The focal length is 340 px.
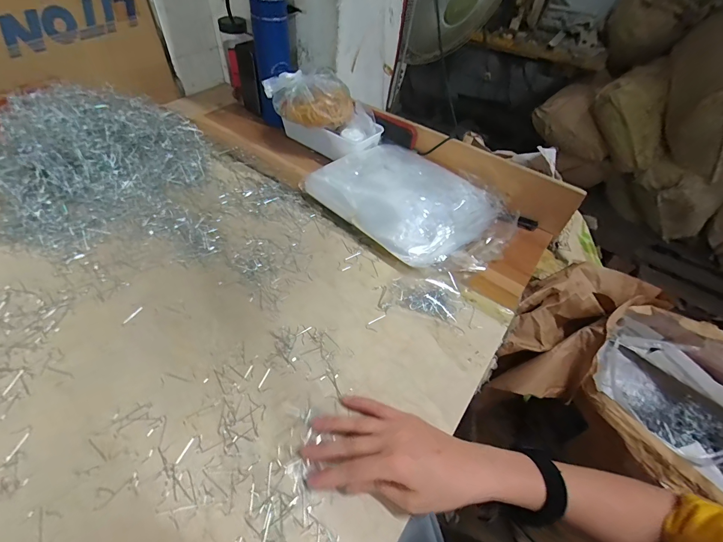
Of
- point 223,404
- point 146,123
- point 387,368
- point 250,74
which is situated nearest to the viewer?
point 223,404

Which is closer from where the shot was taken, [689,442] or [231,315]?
[231,315]

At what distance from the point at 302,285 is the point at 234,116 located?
485mm

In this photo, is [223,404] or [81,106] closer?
[223,404]

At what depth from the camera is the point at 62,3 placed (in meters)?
0.528

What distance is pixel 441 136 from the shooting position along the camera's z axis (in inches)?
23.29

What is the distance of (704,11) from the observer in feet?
3.221

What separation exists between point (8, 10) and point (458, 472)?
81.8 cm

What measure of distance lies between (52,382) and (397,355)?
0.367 m

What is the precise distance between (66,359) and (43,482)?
0.401 ft

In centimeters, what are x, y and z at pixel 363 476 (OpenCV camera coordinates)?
(0.2, 17.7, 29.5)

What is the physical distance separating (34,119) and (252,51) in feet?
1.177

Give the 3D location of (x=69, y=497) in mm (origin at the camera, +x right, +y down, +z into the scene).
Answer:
(-250, 194, 294)

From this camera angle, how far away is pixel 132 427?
0.334 m

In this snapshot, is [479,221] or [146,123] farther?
[146,123]

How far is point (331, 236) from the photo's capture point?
52.9 centimetres

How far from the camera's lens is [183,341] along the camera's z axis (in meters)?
0.396

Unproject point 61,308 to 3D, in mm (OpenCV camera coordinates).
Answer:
(-356, 44, 408)

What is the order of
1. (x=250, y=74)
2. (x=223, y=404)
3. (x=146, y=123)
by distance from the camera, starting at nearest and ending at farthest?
(x=223, y=404)
(x=146, y=123)
(x=250, y=74)

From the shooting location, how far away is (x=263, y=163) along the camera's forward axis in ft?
2.074

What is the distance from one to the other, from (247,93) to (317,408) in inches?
25.96

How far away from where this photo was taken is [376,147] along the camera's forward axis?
60.9 cm

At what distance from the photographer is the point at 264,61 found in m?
0.633
